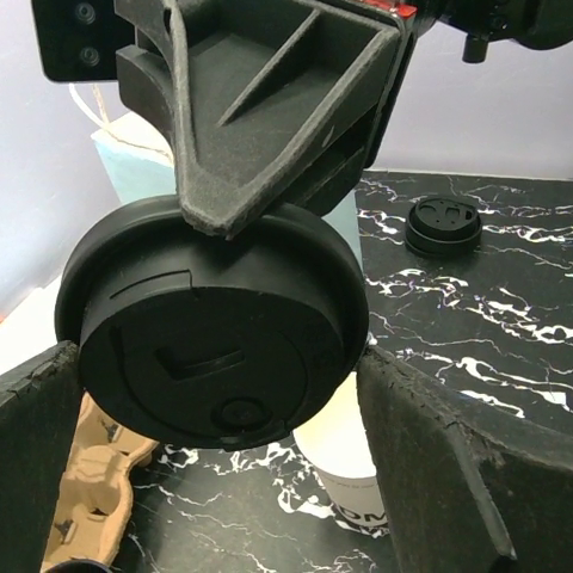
Do you think the white paper cup at x=330, y=438 or the black lid at x=442, y=223 is closer to the camera?
the white paper cup
How wide is the black lid at x=442, y=223 from the gripper's point of view?
roughly 8.5 cm
Based on this photo, what's the distance between the black lid at x=442, y=223 and the white paper cup at x=330, y=438?
roughly 35.6 cm
